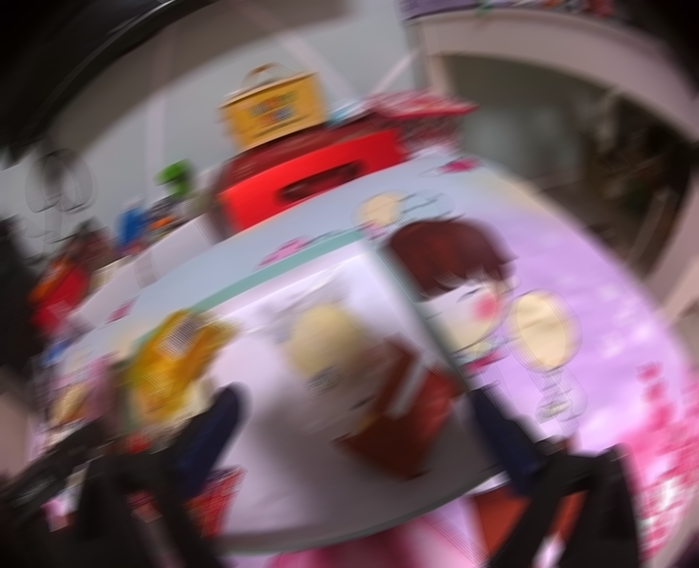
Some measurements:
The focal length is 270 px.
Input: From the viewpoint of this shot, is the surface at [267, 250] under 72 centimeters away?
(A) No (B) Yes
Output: (B)
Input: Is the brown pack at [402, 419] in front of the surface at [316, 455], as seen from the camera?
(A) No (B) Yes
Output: (B)
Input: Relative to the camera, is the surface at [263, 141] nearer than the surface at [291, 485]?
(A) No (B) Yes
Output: (A)
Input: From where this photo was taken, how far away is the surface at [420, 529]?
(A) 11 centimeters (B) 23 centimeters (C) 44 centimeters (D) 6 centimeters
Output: (A)
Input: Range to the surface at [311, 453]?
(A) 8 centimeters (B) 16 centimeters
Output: (B)
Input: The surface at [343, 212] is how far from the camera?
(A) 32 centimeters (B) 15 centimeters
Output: (A)
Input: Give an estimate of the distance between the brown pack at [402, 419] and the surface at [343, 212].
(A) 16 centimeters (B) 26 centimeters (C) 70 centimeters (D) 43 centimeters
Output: (B)
